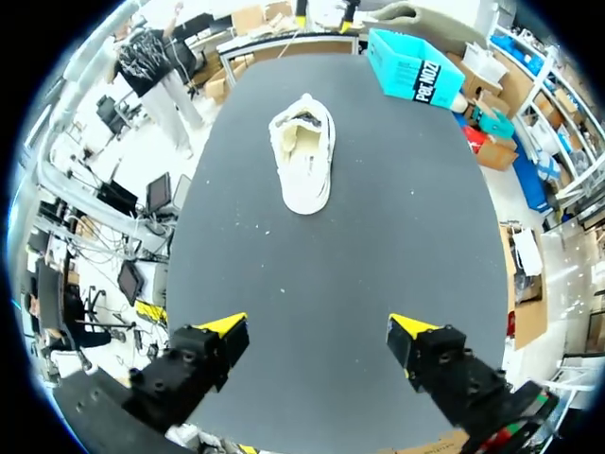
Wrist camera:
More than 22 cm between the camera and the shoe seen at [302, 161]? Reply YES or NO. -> YES
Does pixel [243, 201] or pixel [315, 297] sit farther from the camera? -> pixel [243, 201]
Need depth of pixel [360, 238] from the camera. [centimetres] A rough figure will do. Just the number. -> 31
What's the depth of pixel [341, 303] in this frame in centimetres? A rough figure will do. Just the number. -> 28
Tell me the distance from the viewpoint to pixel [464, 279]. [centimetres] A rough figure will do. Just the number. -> 27
